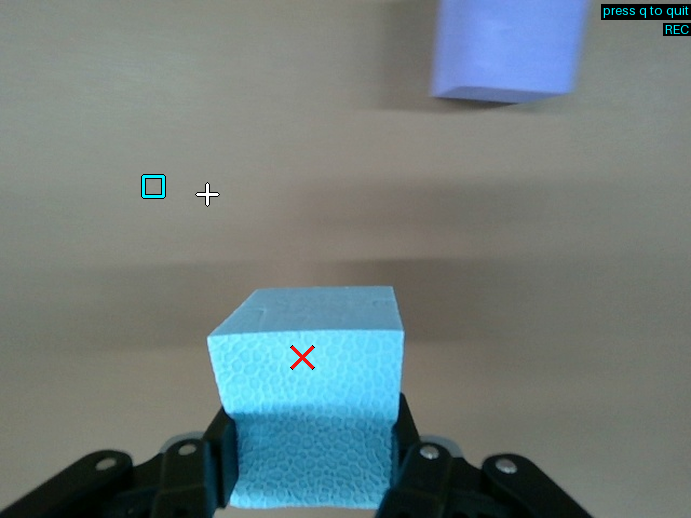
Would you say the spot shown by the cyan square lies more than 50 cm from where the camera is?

No

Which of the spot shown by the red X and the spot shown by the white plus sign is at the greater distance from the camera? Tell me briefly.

The spot shown by the white plus sign is the more distant one.

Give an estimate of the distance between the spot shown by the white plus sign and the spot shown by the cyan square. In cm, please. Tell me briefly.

approx 3.6 cm

